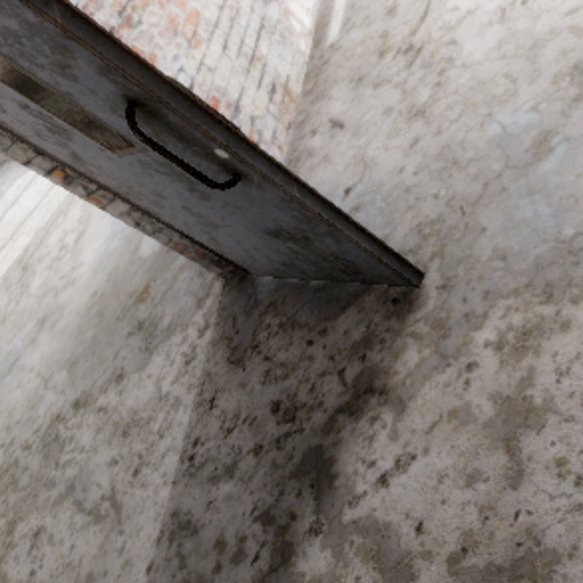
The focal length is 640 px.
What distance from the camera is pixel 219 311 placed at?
363cm

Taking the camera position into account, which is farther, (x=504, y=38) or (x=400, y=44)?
(x=400, y=44)

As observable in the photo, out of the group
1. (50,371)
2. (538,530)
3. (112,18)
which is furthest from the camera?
(50,371)

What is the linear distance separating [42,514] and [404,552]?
255 cm

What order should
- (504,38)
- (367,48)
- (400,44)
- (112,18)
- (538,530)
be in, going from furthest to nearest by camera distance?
1. (367,48)
2. (400,44)
3. (112,18)
4. (504,38)
5. (538,530)

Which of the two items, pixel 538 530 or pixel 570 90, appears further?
pixel 570 90

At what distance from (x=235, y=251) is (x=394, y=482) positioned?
141 centimetres

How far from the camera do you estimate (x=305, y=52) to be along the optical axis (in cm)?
434

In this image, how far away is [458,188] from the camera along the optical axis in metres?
2.66

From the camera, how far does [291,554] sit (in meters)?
2.48

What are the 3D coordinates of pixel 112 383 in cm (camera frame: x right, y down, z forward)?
(-102, 51, 414)

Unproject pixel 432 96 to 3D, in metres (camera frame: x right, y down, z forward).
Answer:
(0.73, -1.00, 3.09)

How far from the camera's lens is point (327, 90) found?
3.93 m

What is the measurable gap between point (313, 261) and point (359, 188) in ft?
1.95

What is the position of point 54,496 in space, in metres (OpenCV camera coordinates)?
(-1.26, 1.10, 4.00)

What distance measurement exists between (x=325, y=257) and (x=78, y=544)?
2001 millimetres

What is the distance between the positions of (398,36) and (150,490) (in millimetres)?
2768

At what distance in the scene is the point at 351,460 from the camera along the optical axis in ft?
8.06

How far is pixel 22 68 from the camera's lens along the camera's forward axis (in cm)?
210

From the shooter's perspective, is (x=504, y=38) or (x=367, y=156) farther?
(x=367, y=156)

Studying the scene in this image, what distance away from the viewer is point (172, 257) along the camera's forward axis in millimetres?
4379

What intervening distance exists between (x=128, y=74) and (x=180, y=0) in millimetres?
2085

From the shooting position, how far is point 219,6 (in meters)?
3.83
